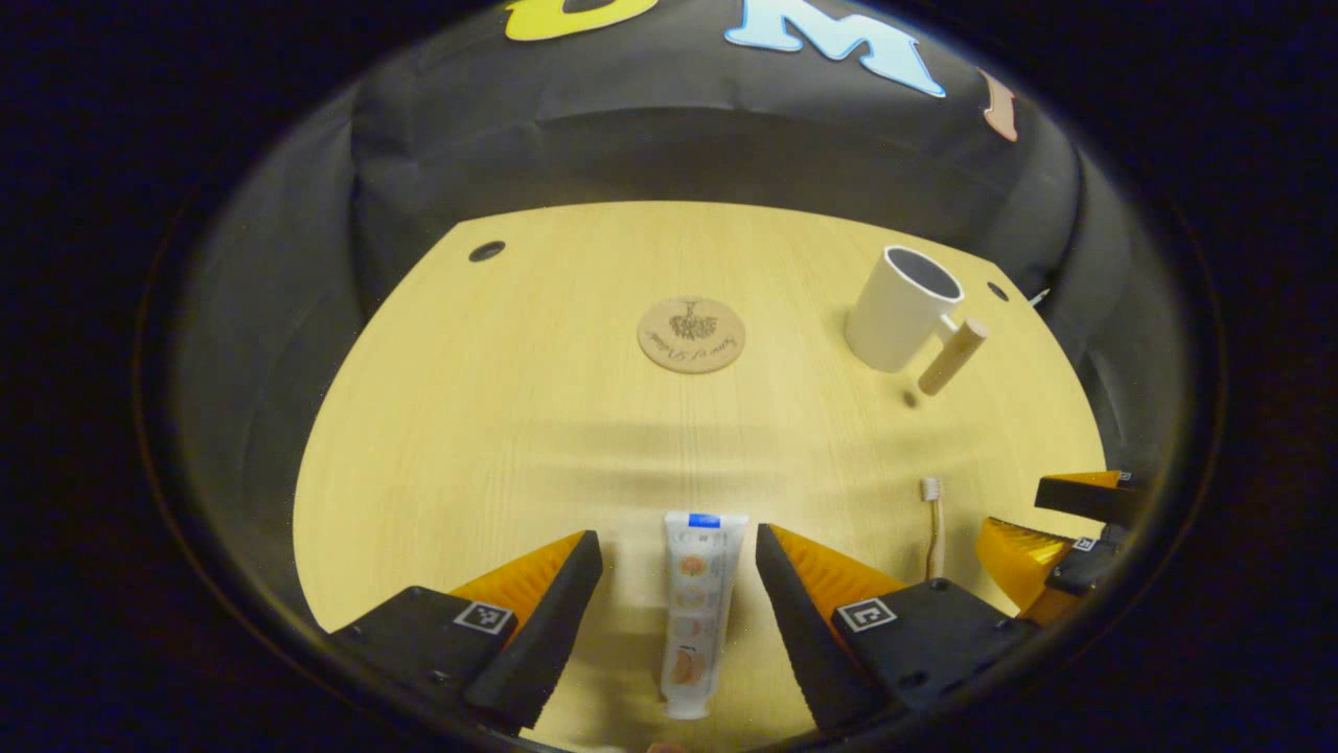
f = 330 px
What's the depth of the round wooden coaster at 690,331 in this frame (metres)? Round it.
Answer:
The camera is 0.29 m from the round wooden coaster at 690,331.
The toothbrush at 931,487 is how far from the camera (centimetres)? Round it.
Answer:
Roughly 19 cm.
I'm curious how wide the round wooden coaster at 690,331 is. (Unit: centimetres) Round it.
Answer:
I'd put it at 9 cm.
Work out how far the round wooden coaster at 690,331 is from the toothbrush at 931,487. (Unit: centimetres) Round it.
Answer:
The distance is about 25 cm.
